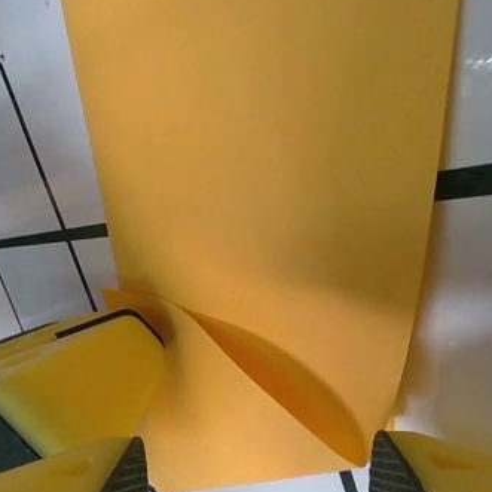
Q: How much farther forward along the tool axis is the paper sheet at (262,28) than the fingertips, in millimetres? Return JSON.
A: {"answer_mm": 29}
